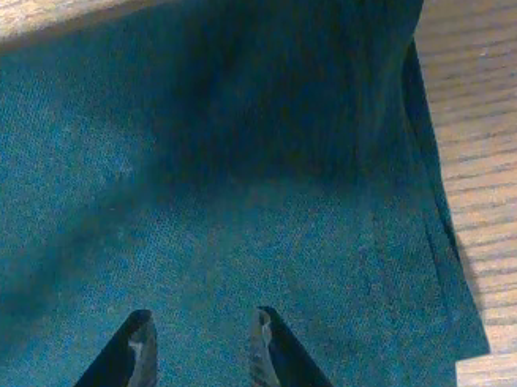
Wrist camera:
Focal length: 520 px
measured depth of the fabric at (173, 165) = 15.5 centimeters
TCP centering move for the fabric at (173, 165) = Left 0.9 centimeters and up 0.6 centimeters
